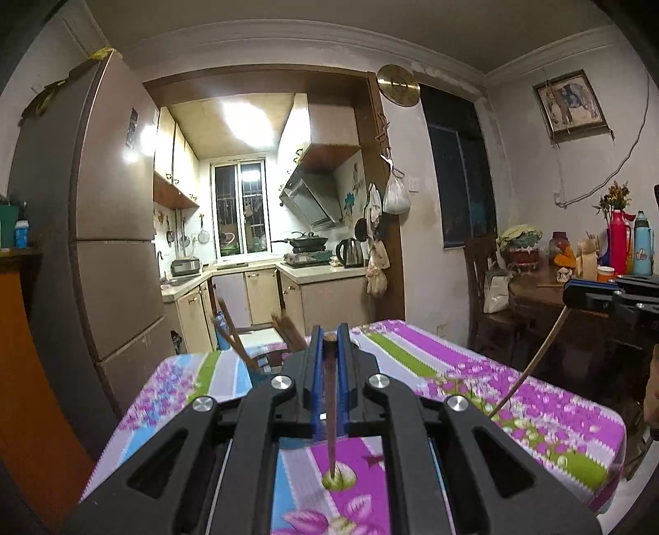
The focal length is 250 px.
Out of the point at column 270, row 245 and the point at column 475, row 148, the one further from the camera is the point at column 270, row 245.
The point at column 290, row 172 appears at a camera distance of 2.23 m.
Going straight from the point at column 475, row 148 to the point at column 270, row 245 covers 2.79 m.
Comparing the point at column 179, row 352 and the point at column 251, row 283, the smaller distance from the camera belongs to the point at column 179, row 352.
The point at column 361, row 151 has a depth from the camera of 1.61 m.
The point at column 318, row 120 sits 1.52 m from the camera.
